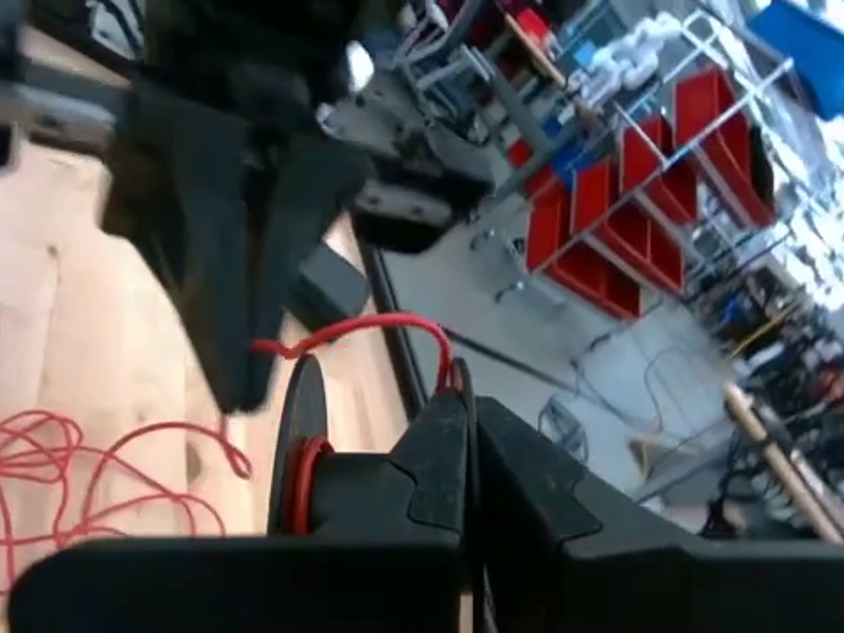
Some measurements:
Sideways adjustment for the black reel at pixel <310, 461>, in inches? 1.2 in to the left
